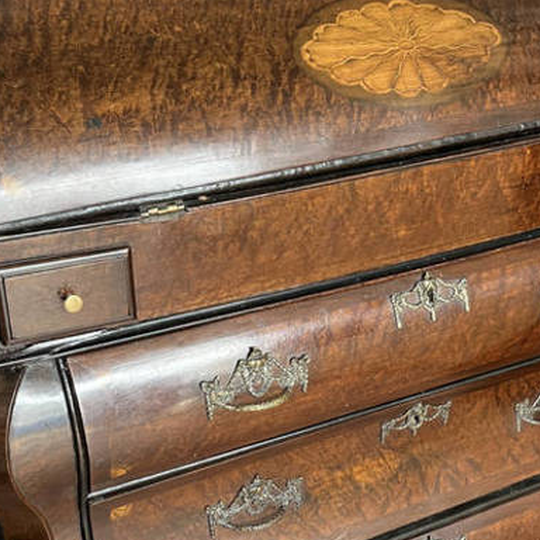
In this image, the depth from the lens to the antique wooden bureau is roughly 5.5 ft.
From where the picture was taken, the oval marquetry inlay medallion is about 5.4 ft away.
